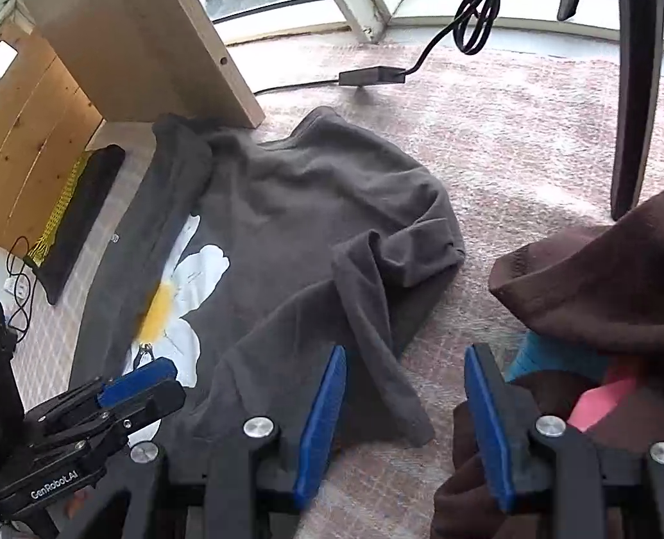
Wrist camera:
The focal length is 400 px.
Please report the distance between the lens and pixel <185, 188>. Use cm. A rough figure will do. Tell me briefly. Roughly 35 cm.
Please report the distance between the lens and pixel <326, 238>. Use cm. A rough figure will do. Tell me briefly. Roughly 26 cm.
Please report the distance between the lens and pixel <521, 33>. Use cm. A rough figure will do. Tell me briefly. Roughly 24 cm.
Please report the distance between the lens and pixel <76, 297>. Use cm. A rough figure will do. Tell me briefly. Roughly 47 cm.
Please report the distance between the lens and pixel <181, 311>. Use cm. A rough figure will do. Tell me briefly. Roughly 32 cm.
